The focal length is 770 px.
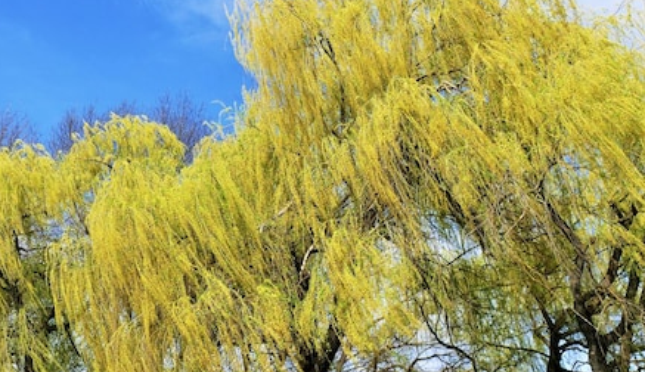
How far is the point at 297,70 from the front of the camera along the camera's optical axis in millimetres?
5768

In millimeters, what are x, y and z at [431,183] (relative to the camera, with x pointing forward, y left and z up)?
(5197, -730, 15)

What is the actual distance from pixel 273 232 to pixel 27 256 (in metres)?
2.19

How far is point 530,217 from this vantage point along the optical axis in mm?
5136

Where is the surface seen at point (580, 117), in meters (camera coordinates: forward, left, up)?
(4.74, -1.56, 0.42)

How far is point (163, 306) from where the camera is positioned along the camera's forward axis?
5017 millimetres

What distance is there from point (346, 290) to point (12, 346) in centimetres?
282

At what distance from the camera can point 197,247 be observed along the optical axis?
5310 mm

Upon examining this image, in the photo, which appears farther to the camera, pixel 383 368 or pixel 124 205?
pixel 383 368

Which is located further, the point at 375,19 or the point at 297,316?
the point at 375,19

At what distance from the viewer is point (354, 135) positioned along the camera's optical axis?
539cm

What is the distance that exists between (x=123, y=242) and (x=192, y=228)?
49 cm

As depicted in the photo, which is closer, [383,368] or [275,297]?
[275,297]

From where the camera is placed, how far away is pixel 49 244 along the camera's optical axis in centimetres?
612

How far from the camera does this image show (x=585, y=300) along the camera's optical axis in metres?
5.26

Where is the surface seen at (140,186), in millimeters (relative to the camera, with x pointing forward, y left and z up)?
(5469, 1302, -5)

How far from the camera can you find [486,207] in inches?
197

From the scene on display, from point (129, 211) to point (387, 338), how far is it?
1.92 m

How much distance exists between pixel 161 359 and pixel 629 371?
335 cm

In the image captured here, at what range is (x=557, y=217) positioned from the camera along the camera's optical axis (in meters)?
4.98

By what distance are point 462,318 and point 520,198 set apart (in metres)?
1.31
